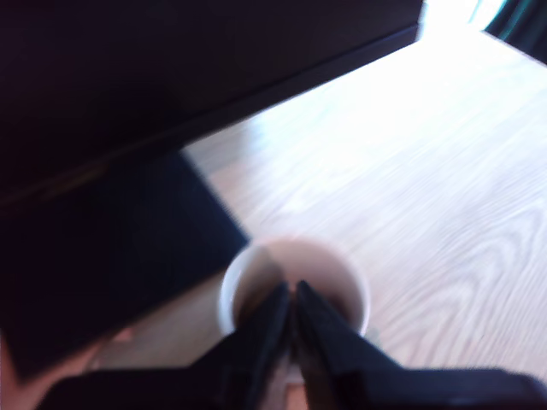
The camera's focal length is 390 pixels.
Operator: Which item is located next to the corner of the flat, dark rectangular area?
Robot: The pale, cup-like container is next to the corner of the flat, dark rectangular area.
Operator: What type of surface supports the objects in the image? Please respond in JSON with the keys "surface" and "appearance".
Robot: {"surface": "tabletop", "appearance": "light wood grain"}
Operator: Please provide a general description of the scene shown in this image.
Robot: The image is a blurry close-up, taken from above, of a light wood-grain surface with a pale, round, open-topped container on it. A large dark object extends across the upper left, with a flat, dark rectangular area below it. Dark gripper fingers are visible at the bottom edge, in front of the container.
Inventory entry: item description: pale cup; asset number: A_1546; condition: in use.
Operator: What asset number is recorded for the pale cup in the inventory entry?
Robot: Asset number A_1546
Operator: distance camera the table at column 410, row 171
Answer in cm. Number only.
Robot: 37.1
